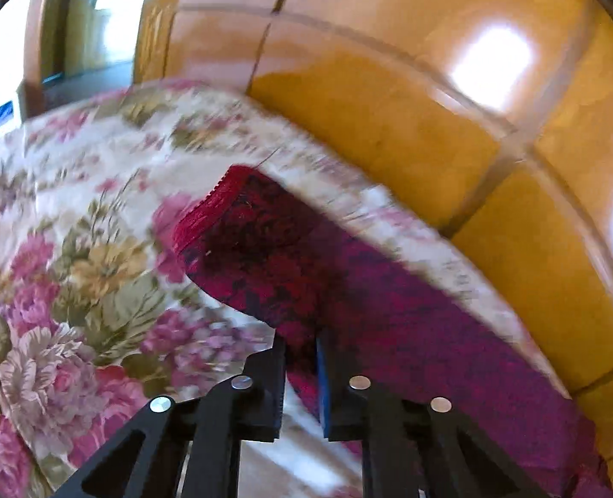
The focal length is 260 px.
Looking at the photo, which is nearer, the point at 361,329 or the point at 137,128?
the point at 361,329

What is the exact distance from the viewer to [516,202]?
23.2 cm

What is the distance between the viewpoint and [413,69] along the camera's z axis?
0.24 m

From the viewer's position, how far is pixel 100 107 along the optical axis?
0.20 metres

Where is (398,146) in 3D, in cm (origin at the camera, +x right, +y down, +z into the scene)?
(11.7, -13.2, 30.3)

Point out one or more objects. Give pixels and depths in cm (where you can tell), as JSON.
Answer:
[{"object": "red-patterned cloth", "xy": [283, 255]}, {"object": "floral bedspread", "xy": [87, 247], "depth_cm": 12.0}]

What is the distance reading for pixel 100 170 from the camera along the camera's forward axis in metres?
0.15

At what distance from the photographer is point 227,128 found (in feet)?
0.81

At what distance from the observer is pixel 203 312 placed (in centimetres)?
13.0

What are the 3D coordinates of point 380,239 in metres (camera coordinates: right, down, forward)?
(0.060, -0.008, 0.209)

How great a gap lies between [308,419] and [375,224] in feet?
0.54

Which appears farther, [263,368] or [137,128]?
[137,128]

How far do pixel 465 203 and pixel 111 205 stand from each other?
356 mm

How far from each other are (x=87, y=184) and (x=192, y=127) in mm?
123

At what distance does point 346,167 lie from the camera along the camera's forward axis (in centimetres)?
28.5

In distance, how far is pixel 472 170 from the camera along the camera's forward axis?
0.26m

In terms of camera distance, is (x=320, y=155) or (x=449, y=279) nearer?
(x=449, y=279)

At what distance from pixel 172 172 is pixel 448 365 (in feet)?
0.83
